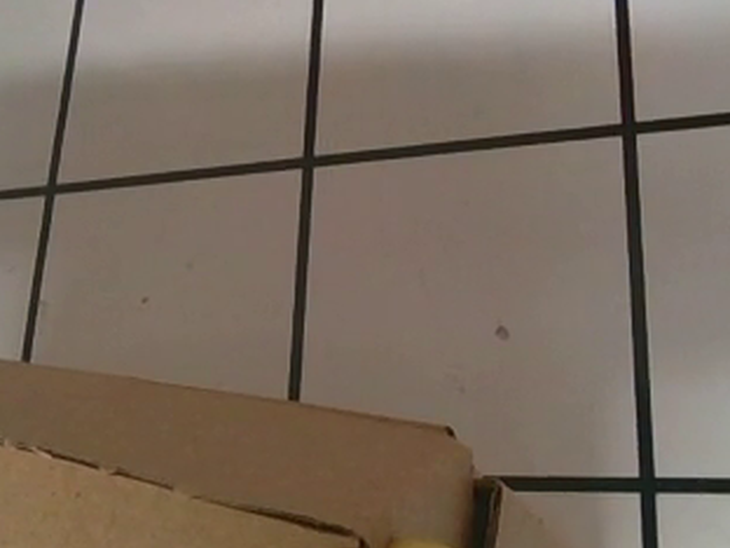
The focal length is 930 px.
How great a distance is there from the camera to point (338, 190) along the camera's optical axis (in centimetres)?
29.2

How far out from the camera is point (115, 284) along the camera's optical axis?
0.309m

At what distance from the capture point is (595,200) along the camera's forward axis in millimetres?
264

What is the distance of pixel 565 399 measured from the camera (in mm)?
251

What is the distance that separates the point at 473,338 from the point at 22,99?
20.0 centimetres

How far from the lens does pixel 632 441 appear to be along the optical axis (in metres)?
0.242

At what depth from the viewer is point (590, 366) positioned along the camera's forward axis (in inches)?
9.88

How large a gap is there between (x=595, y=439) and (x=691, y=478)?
0.026 meters

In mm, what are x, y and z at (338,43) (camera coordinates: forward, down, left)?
(308, -77, 9)

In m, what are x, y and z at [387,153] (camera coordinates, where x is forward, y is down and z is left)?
(0.290, -0.038, -0.007)

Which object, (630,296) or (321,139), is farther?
(321,139)

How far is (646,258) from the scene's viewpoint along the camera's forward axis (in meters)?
0.254

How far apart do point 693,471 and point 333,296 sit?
0.370 feet

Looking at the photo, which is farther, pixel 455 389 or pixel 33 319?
pixel 33 319

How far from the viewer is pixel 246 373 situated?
0.284m

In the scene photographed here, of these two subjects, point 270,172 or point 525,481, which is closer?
point 525,481

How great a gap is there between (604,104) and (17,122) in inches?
8.42

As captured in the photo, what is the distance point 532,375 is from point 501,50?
0.103 m

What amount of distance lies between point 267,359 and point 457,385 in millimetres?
60

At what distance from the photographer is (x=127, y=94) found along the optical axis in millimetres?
331

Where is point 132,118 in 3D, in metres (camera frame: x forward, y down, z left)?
(0.328, -0.055, 0.083)
